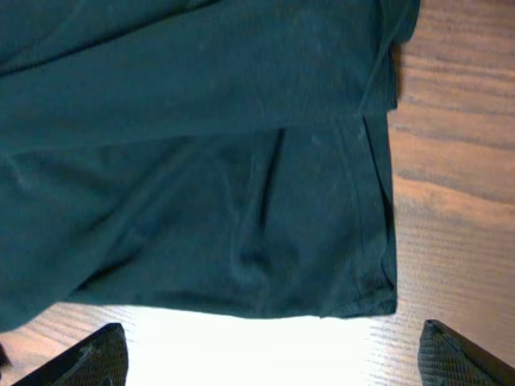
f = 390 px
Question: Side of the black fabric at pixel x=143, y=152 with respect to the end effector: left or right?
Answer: left

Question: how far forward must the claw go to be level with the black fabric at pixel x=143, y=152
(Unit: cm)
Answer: ~18.3 centimeters

